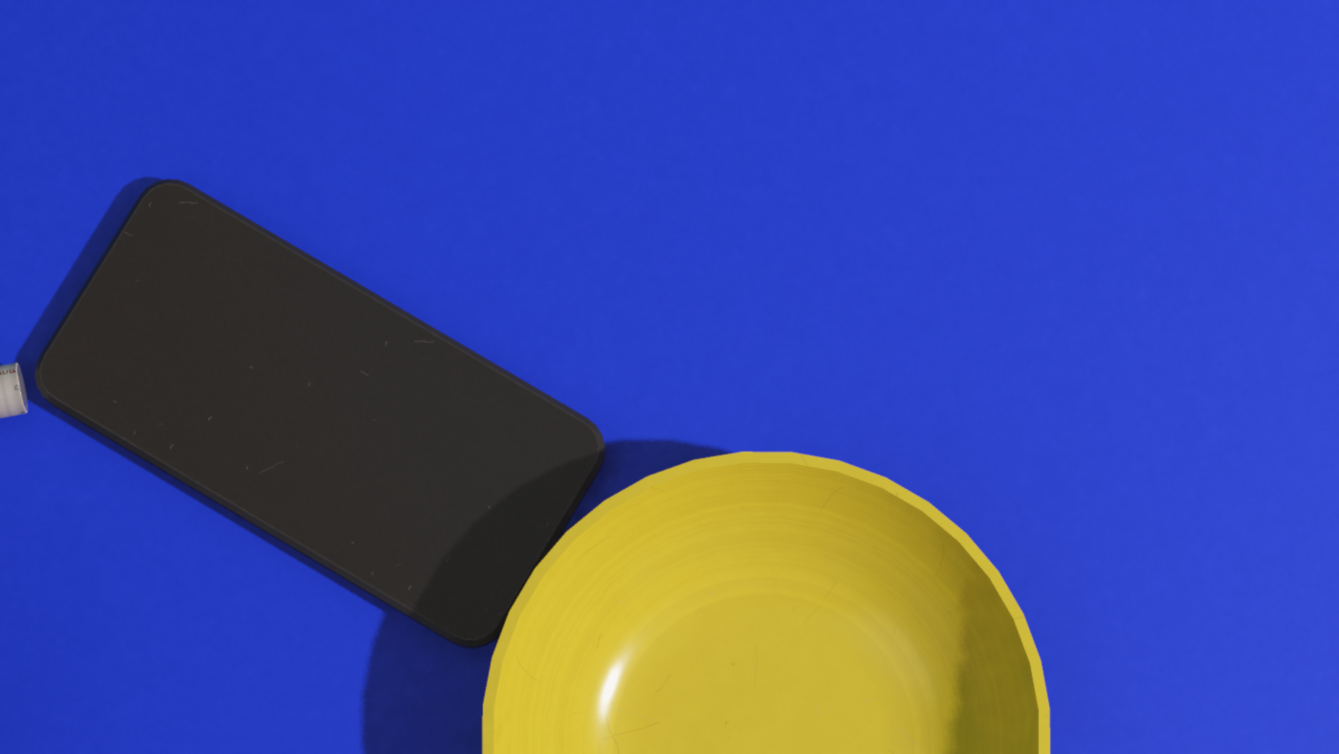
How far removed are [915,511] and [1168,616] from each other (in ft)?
0.270

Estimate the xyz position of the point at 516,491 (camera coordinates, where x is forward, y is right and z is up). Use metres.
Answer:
(1.350, -0.042, -0.031)

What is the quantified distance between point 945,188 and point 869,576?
113mm

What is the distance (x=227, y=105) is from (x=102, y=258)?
56 millimetres

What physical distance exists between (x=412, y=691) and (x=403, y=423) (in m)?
0.074

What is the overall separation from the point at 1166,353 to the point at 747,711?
15.4cm

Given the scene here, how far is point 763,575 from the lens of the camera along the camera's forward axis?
1347mm

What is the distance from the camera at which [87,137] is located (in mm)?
1375

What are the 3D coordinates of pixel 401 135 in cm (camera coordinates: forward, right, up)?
(137.5, -7.5, 6.8)

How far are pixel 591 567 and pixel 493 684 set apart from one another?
0.143 feet

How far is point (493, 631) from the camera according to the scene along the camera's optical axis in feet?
4.408

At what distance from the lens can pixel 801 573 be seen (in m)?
1.346

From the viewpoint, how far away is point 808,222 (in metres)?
1.371

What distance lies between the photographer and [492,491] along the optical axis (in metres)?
1.350

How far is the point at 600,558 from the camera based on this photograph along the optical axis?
1.331 m

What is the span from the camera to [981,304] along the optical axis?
1.367 metres

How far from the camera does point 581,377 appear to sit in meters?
1.364

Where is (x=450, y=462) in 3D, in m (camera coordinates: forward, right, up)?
(1.351, -0.060, -0.024)
